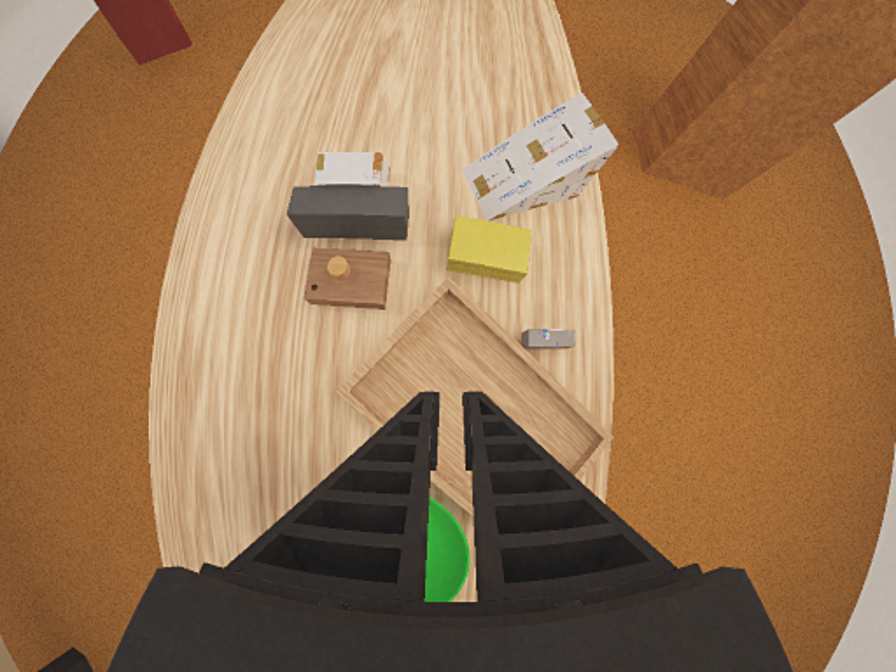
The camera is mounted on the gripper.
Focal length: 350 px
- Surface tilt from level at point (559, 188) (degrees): 90 degrees
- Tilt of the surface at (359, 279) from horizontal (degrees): 1 degree
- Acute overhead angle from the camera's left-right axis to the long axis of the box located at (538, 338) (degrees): 0 degrees
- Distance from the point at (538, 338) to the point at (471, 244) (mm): 116 millimetres
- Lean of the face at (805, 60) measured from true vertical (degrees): 0 degrees
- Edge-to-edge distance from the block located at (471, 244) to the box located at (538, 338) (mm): 55 millimetres
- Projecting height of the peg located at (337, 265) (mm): 15 millimetres
